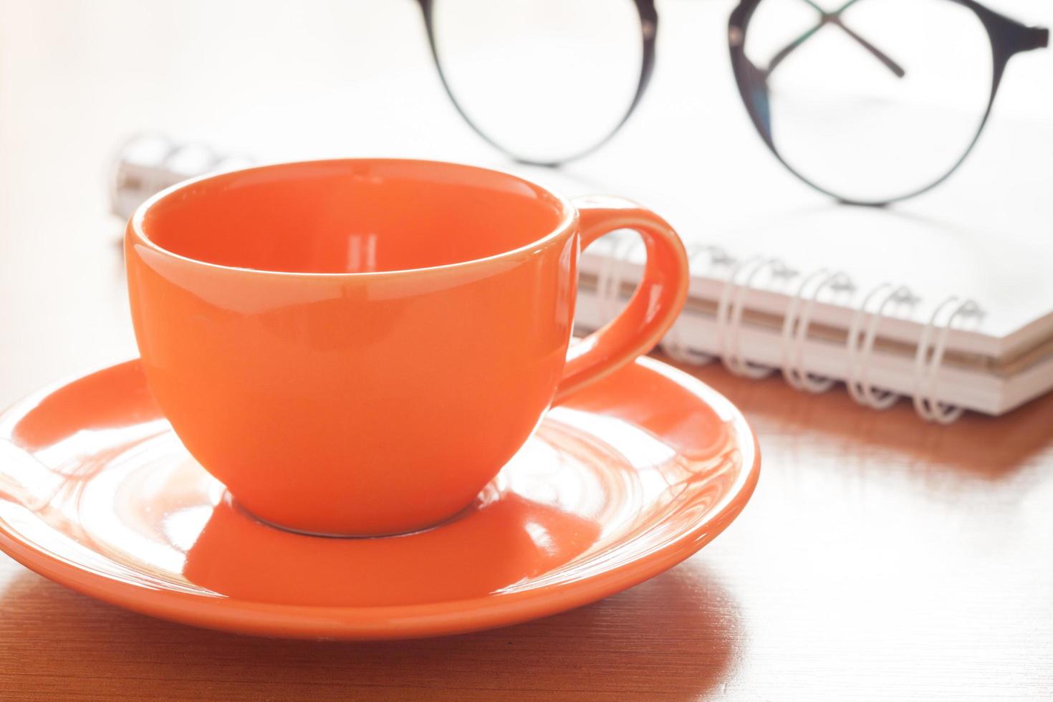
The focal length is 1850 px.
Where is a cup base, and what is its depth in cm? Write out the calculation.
Location: (329, 535)
Endpoints: (223, 499), (470, 511)
Size in pixels = √((470 − 223)² + (511 − 499)²) = 247 px
True size ≈ 4.8 cm
Distance from the camera = focal length × true size / size in pixels = 1850 × 4.8 / 247 = 36.0 cm
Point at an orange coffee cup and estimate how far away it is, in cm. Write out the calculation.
Location: (374, 327)
Endpoints: (142, 352), (681, 298)
Size in pixels = √((681 − 142)² + (352 − 298)²) = 542 px
True size ≈ 9.9 cm
Distance from the camera = focal length × true size / size in pixels = 1850 × 9.9 / 542 = 33.8 cm
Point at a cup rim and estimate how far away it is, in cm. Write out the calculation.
Location: (456, 265)
Endpoints: (131, 221), (576, 218)
Size in pixels = √((576 − 131)² + (221 − 218)²) = 445 px
True size ≈ 8.3 cm
Distance from the camera = focal length × true size / size in pixels = 1850 × 8.3 / 445 = 34.5 cm
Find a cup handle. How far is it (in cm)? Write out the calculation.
Location: (643, 300)
Endpoints: (604, 376), (647, 210)
Size in pixels = √((647 − 604)² + (376 − 210)²) = 171 px
True size ≈ 3.5 cm
Distance from the camera = focal length × true size / size in pixels = 1850 × 3.5 / 171 = 37.9 cm
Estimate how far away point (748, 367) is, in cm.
46.1
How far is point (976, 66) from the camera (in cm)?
54.0
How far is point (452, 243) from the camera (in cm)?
39.0
